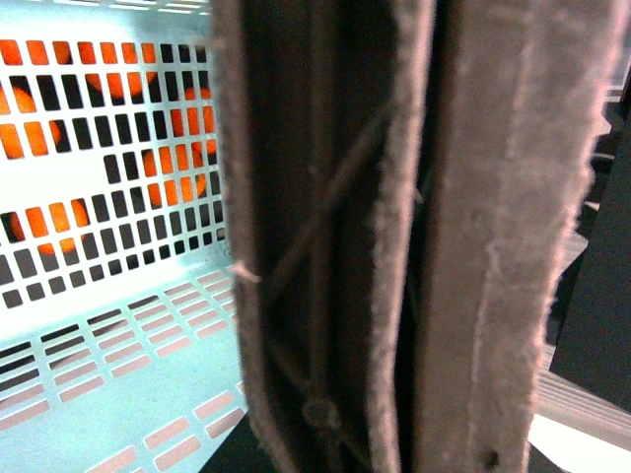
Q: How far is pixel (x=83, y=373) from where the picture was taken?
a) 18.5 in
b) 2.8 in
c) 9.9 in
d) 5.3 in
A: c)
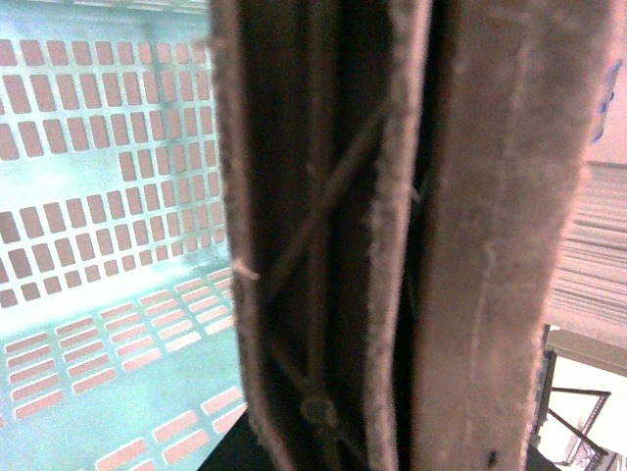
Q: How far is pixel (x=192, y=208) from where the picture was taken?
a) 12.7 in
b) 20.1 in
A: a)
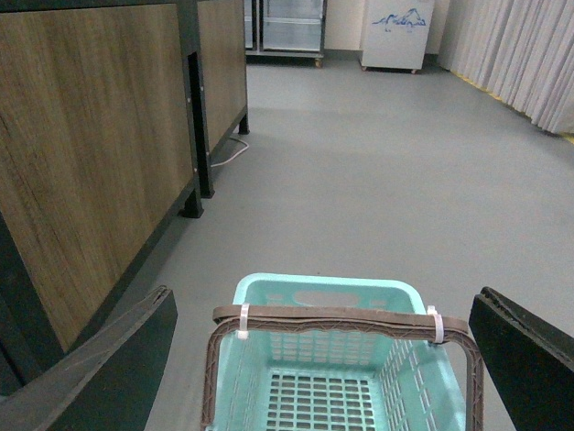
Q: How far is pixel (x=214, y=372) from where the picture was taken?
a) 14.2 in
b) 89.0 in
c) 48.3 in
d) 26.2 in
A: a)
